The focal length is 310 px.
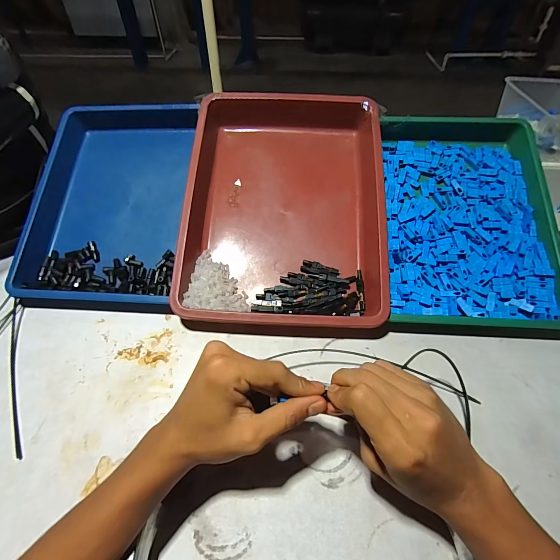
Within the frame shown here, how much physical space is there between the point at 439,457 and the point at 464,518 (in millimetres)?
51

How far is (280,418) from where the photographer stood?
0.23m

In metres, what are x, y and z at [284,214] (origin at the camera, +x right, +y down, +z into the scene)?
(0.006, -0.098, 0.472)

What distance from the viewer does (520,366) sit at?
0.37 meters

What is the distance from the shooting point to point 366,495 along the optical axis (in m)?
0.29

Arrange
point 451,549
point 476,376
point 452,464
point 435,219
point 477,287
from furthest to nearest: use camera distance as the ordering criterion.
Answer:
1. point 435,219
2. point 477,287
3. point 476,376
4. point 451,549
5. point 452,464

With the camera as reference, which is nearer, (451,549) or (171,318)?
(451,549)

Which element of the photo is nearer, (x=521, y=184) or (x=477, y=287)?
(x=477, y=287)

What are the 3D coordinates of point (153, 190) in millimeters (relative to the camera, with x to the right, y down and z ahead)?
(-198, -140, 489)

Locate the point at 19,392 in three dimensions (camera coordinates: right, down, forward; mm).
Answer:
(-287, 124, 345)

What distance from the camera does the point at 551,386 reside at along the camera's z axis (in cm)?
35.4

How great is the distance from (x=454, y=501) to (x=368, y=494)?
96 mm

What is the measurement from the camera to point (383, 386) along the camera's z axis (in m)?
0.22

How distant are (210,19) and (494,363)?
685mm

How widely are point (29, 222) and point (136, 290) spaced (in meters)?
0.18

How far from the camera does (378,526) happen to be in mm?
271

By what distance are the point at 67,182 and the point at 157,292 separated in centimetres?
25.1

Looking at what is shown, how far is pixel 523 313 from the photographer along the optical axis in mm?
391

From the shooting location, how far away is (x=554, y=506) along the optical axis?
278mm

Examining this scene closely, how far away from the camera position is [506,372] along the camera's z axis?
0.36m

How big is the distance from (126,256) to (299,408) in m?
0.34

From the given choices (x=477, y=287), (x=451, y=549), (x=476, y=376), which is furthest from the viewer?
(x=477, y=287)
